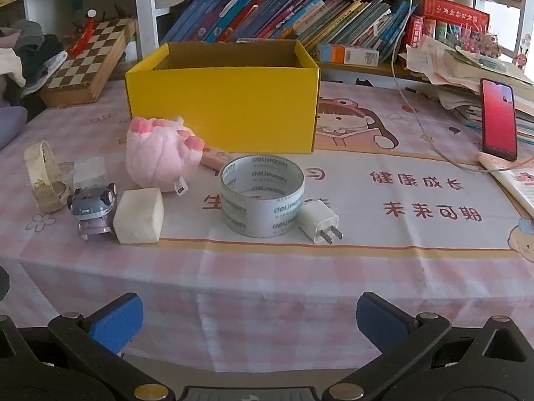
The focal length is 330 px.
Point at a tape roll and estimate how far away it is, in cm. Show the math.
Location: (262, 201)
Opposite edges: (220, 196), (303, 196)
Size in pixels = 303 - 220 = 83 px
True size ≈ 7.6 cm
Depth = focal length * true size / size in pixels = 330 * 7.6 / 83 = 30.2 cm
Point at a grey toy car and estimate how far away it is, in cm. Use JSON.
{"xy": [93, 205], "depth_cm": 27.8}
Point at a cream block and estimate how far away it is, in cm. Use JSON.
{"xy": [138, 215], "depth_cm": 29.4}
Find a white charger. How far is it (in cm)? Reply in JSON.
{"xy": [316, 219], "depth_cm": 29.6}
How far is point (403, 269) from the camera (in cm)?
27.8
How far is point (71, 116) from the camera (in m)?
0.57
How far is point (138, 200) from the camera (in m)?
0.31
